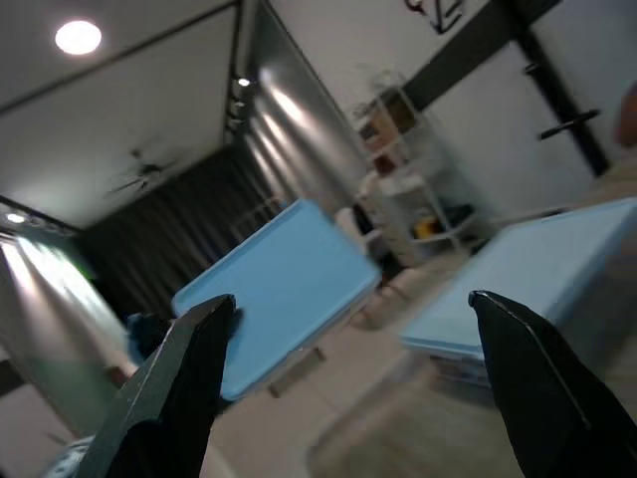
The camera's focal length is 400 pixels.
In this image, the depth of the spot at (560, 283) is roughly 31.5 centimetres.
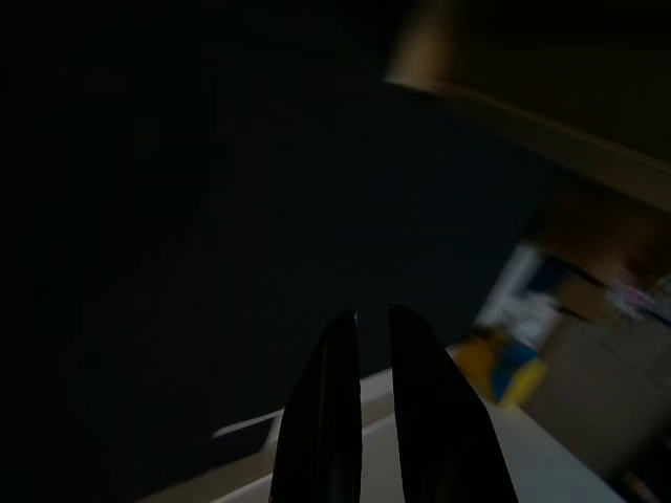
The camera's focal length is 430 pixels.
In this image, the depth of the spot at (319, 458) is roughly 6.6 centimetres.
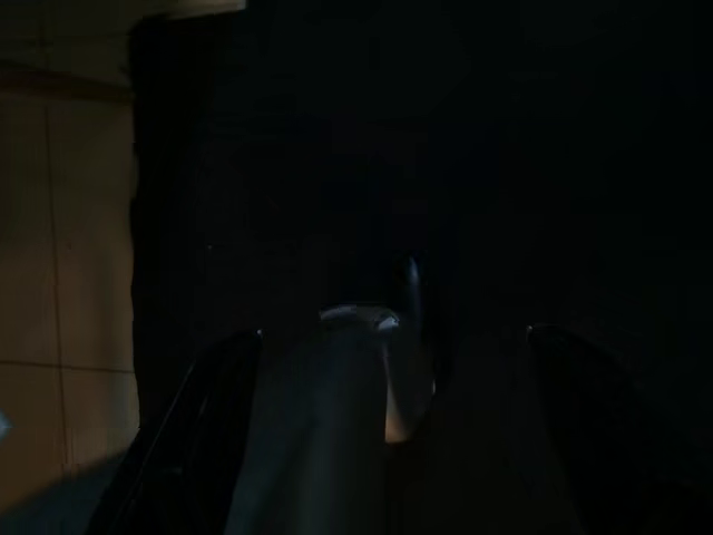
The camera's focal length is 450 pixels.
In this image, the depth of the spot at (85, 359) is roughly 82.6 centimetres.
